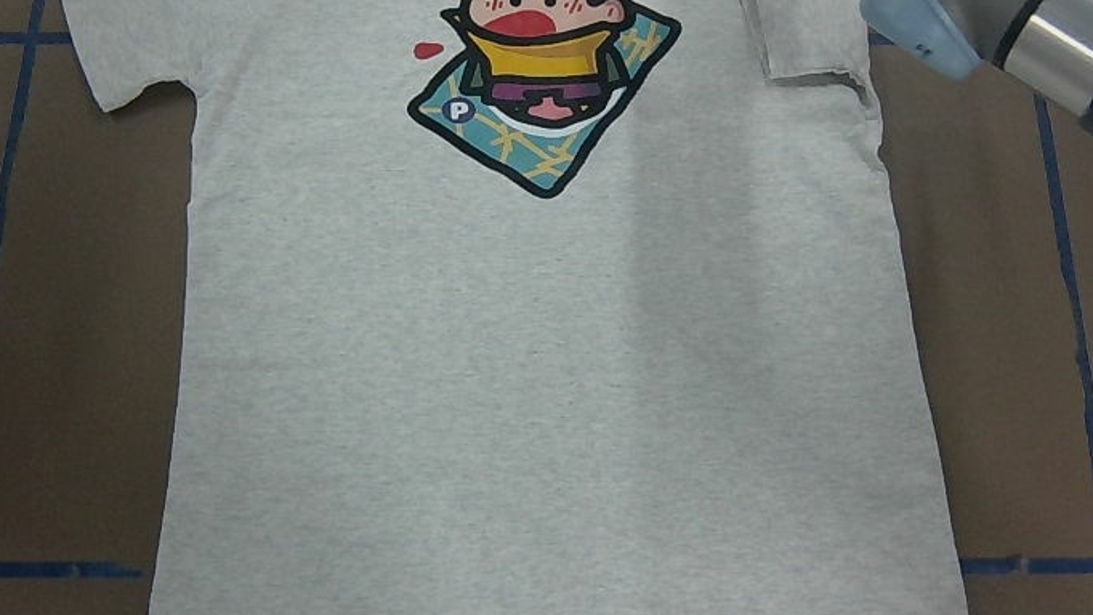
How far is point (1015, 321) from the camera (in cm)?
82.3
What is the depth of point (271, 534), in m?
0.758
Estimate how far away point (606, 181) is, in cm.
85.2
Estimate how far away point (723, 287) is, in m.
0.822
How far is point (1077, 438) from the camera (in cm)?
79.1
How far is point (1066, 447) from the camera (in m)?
0.790
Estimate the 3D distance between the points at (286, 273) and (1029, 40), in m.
0.528
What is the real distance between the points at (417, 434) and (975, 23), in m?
0.457
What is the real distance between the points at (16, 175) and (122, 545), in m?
0.292
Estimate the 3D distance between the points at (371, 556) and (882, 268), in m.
0.417
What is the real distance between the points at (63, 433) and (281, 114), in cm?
27.6
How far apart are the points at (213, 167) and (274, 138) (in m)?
0.050
